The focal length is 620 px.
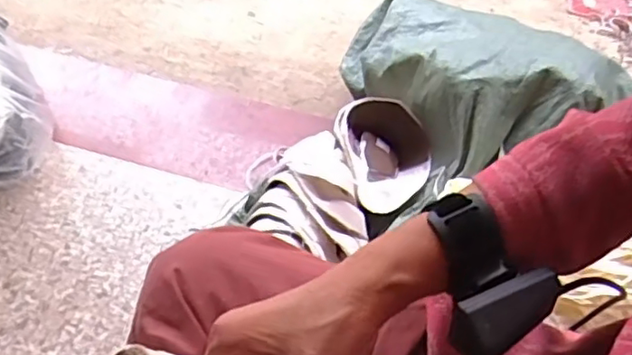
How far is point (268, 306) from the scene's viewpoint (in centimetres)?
33.9

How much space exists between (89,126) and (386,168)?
1.913 ft

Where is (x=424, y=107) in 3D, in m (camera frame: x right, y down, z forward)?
(0.176, -0.114, 0.989)

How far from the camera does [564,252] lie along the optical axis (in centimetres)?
37.5

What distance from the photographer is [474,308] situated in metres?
0.34

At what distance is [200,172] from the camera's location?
112.1 centimetres

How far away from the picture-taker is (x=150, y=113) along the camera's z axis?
1.22 meters

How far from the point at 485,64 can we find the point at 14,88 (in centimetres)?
78.3

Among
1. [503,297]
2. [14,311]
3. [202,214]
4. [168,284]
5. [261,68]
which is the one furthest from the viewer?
[261,68]

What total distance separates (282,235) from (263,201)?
76 mm

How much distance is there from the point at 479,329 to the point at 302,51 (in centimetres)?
120.9

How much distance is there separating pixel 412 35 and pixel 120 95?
58.6 centimetres

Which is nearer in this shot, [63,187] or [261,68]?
[63,187]

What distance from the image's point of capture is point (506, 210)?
0.35 meters

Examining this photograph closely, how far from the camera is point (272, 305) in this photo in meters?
0.34

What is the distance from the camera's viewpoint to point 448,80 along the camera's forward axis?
91.2cm

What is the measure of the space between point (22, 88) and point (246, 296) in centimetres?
85.7

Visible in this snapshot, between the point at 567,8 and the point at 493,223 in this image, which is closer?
the point at 493,223

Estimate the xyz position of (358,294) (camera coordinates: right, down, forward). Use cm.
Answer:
(2.3, 6.2, 33.4)

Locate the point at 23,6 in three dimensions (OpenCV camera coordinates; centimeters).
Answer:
(-70.5, -41.7, 158.1)

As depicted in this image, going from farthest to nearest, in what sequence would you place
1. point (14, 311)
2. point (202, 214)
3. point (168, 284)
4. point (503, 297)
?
point (202, 214), point (14, 311), point (168, 284), point (503, 297)

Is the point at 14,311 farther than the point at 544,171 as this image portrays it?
Yes

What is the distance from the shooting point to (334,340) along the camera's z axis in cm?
32.2
